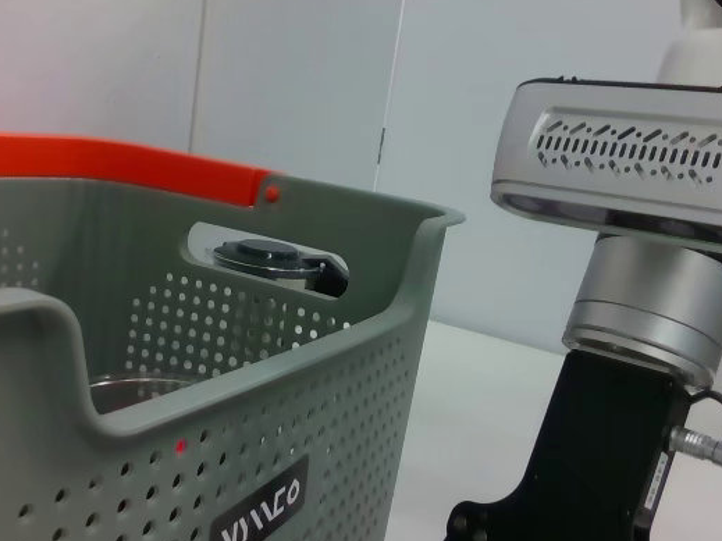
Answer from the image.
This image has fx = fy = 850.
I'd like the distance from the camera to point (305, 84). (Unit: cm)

79.7 centimetres.

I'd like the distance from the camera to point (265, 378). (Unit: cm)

24.7 centimetres.

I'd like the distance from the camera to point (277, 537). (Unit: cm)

29.4 centimetres.

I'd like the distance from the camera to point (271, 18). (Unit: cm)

72.3 centimetres.

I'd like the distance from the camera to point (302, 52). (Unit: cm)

78.0 centimetres.

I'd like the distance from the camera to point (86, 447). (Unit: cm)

19.6 centimetres.

